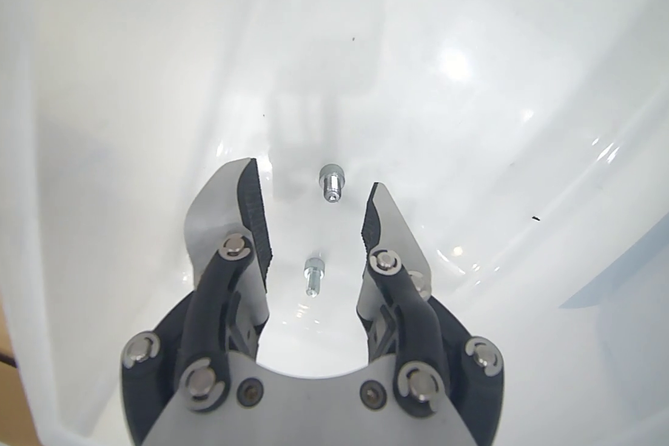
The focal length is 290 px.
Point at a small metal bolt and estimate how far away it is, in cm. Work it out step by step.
Location: (333, 176)
Endpoints: (332, 164), (332, 202)
Apparent size = 202 - 164 = 38 px
Real size ~ 1.9 cm
Depth = focal length * real size / apparent size = 290 * 1.9 / 38 = 14.5 cm
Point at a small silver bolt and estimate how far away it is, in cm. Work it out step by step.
Location: (313, 267)
Endpoints: (314, 256), (314, 296)
Apparent size = 296 - 256 = 40 px
Real size ~ 2.3 cm
Depth = focal length * real size / apparent size = 290 * 2.3 / 40 = 16.7 cm
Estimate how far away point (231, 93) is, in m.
0.131
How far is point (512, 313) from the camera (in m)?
0.194
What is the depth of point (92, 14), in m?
0.118
